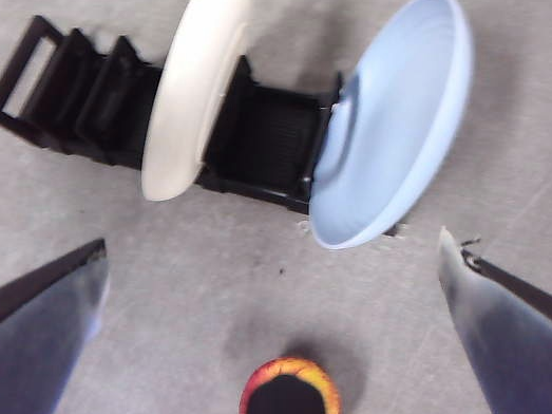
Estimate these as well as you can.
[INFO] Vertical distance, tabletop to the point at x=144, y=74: 0.03 m.
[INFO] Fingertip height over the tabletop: 0.29 m.
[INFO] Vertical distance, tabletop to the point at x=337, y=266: 0.00 m.
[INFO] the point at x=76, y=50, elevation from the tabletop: 0.07 m.
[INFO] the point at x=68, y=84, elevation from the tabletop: 0.06 m.
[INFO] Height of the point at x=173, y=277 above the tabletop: 0.00 m.
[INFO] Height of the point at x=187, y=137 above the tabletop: 0.15 m.
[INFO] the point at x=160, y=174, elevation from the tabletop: 0.14 m.
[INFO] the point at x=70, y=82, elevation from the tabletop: 0.06 m.
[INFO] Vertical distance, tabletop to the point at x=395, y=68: 0.07 m.
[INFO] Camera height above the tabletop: 0.42 m.
